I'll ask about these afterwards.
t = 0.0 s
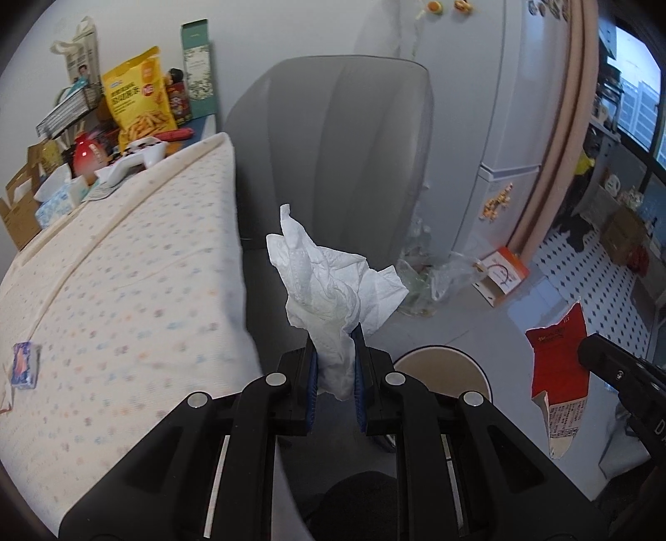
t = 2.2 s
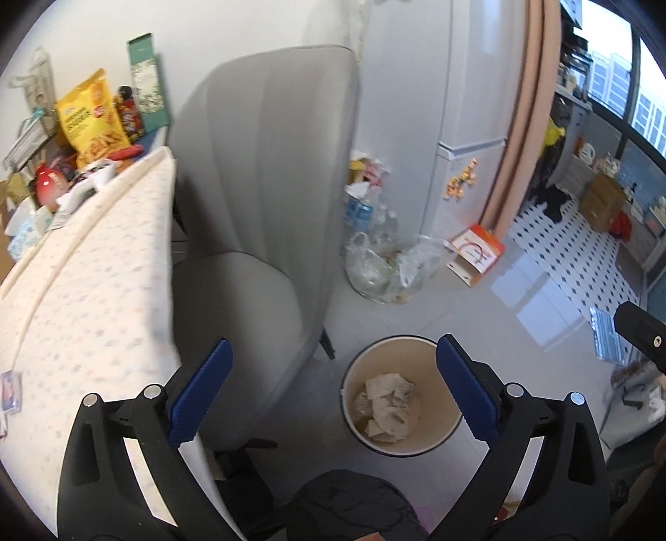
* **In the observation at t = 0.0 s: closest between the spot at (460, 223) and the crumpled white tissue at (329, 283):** The crumpled white tissue at (329, 283).
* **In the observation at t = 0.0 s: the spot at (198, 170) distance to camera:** 13.8 in.
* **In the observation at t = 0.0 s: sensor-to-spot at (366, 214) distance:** 15.3 in.
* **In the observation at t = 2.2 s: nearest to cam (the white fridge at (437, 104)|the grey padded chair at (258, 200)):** The grey padded chair.
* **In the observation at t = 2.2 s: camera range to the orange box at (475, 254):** 40.1 in.
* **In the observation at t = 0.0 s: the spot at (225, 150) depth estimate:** 15.6 in.
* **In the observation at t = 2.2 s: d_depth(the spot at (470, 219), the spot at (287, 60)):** 29.3 in.
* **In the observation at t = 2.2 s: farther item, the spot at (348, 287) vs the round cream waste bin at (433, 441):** The spot at (348, 287).
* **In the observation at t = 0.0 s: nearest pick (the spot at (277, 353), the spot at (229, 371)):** The spot at (229, 371).
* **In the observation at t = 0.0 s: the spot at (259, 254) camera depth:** 25.0 in.
